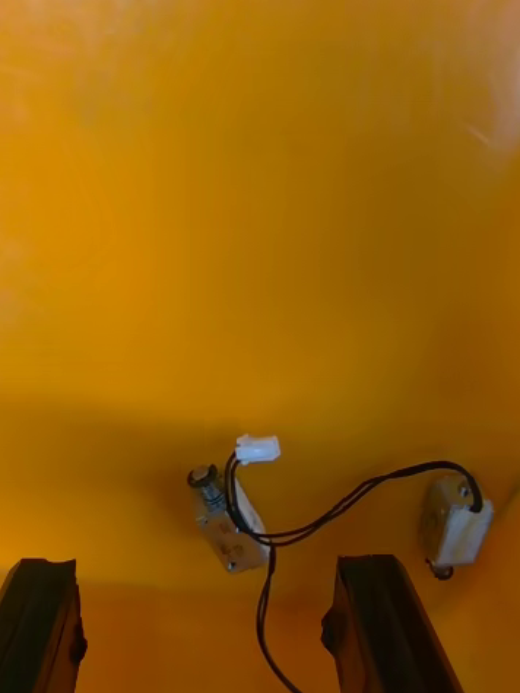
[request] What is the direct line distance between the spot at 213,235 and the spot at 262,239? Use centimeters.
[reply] 0.9cm
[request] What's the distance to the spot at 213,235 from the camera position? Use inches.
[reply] 4.1in
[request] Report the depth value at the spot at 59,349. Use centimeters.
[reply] 11.1cm
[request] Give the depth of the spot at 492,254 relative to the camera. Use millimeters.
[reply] 114mm
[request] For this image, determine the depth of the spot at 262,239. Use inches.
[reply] 4.1in
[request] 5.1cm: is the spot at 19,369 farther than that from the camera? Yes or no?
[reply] Yes
